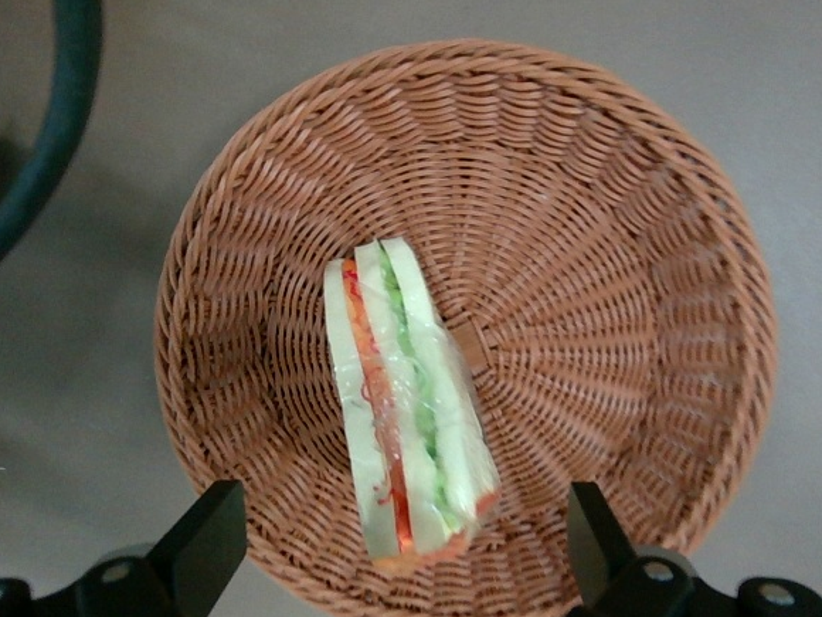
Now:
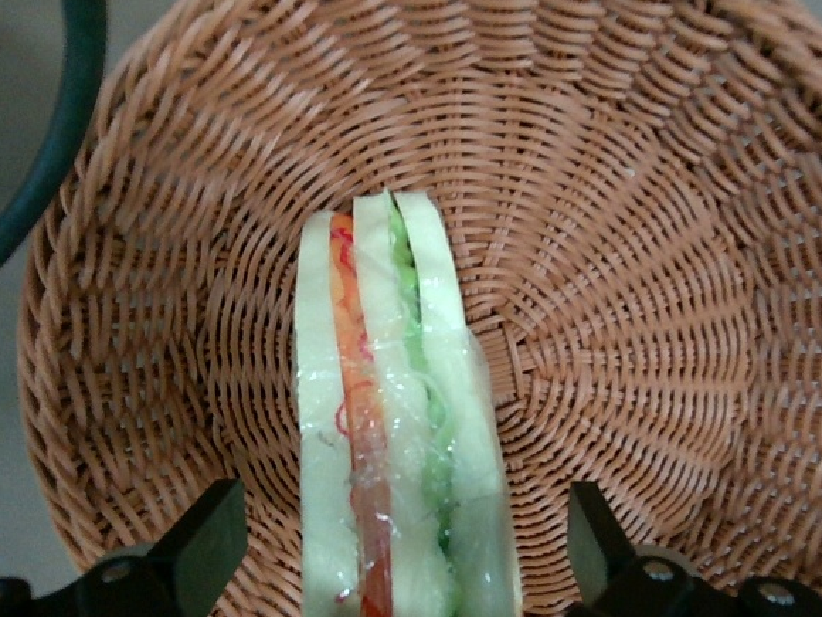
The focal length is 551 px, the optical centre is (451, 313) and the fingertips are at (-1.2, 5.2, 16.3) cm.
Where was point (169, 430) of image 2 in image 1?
[255, 423]
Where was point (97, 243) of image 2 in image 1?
[195, 305]
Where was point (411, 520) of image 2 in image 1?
[411, 441]
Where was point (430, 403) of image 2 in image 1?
[416, 374]
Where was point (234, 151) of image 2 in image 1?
[270, 227]
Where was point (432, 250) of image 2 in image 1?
[410, 276]
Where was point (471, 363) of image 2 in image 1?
[440, 346]
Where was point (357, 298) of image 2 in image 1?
[365, 316]
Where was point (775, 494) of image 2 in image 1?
[683, 408]
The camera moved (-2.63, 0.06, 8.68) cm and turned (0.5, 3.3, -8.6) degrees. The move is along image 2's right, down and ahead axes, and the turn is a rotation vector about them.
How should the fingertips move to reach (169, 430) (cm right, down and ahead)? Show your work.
Same point in image 1: (255, 423)
Lens distortion: small
Without the rotation = (255, 423) rotated by (-0.5, -3.3, 8.6) degrees = (203, 397)
Disparity in x = 203 − 169 = 34 px
Pixels from centre = 203 − 451 = -248 px
Depth = (focal length × move right − pixels from centre × move ahead) ÷ disparity = (551 × (-2.63) − (-248) × 8.68) ÷ 34 = (-1449.13 − (-2152.64)) ÷ 34 = 703.51 ÷ 34 = 20.7 cm
Right of the camera = (x − centre x) × depth ÷ focal length = (169 − 451) × 20.7 ÷ 551 = -10.6 cm
Down from the camera = (y − centre y) × depth ÷ focal length = (430 − 313) × 20.7 ÷ 551 = 4.4 cm
From the fingertips = (right, down, depth) − fingertips = (-10.6, 4.4, 20.7) − (-1.2, 5.2, 16.3) = (-9.4, -0.8, 4.4) cm
Between the fingers? no
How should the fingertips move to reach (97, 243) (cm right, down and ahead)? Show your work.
Same point in image 1: (195, 305)
Lens distortion: small
Without the rotation = (195, 305) rotated by (-0.5, -3.3, 8.6) degrees = (159, 268)
Disparity in x = 159 − 97 = 62 px
Pixels from centre = 159 − 451 = -292 px
Depth = (focal length × move right − pixels from centre × move ahead) ÷ disparity = (551 × (-2.63) − (-292) × 8.68) ÷ 62 = (-1449.13 − (-2534.56)) ÷ 62 = 1085.43 ÷ 62 = 17.5 cm
Right of the camera = (x − centre x) × depth ÷ focal length = (97 − 451) × 17.5 ÷ 551 = -11.2 cm
Down from the camera = (y − centre y) × depth ÷ focal length = (243 − 313) × 17.5 ÷ 551 = -2.2 cm
From the fingertips = (right, down, depth) − fingertips = (-11.2, -2.2, 17.5) − (-1.2, 5.2, 16.3) = (-10.0, -7.4, 1.2) cm
Between the fingers? no
